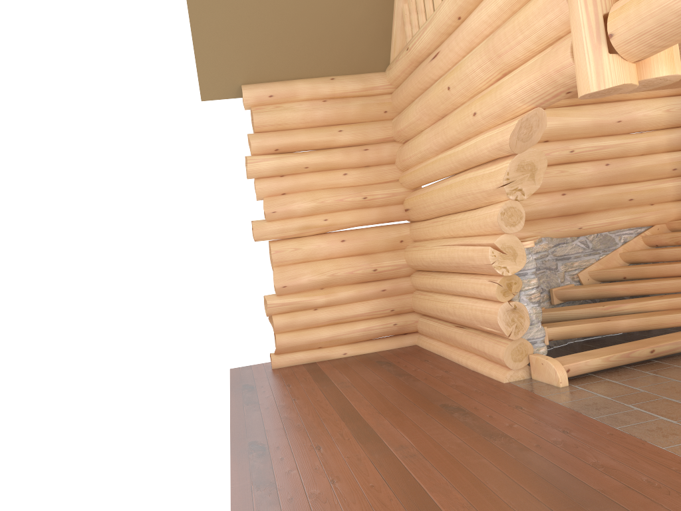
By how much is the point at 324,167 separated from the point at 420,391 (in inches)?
159

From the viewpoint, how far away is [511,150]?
19.3 ft

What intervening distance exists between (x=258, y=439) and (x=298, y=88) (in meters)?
5.50

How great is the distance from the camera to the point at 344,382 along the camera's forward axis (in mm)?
7577

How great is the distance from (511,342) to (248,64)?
5553 mm

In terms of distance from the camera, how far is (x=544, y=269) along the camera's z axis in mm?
7884

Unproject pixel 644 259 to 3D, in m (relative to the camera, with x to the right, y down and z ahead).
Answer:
(4.11, 0.05, 7.96)

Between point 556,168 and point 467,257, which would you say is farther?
point 556,168

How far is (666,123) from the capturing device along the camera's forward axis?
26.9 ft

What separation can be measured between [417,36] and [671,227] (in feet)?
14.5

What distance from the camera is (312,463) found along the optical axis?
4858 mm

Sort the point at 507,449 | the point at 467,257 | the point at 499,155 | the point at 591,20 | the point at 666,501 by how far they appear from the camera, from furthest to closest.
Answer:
the point at 467,257 > the point at 499,155 > the point at 507,449 > the point at 591,20 > the point at 666,501

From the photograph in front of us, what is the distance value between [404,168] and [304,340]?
311cm

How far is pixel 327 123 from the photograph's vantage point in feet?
30.3

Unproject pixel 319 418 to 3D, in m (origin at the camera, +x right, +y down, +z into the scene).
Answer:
(-0.22, 1.69, 6.12)

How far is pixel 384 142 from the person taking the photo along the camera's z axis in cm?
942

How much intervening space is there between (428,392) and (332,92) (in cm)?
499

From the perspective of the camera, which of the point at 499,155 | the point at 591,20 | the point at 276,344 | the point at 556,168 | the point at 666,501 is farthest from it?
the point at 276,344

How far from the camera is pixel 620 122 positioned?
8018mm

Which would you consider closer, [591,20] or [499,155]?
[591,20]

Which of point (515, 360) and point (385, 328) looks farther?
point (385, 328)

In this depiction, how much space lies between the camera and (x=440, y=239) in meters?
8.20

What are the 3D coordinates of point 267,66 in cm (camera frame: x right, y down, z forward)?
(-111, -287, 893)
